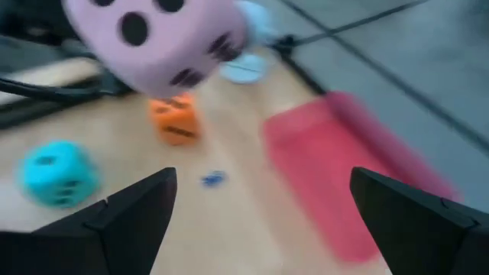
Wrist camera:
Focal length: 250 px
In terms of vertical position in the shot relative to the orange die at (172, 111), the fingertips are further down.
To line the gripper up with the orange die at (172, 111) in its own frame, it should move 13.4 cm to the left and 5.5 cm down.
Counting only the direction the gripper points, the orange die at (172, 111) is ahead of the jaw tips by 32.1 cm.
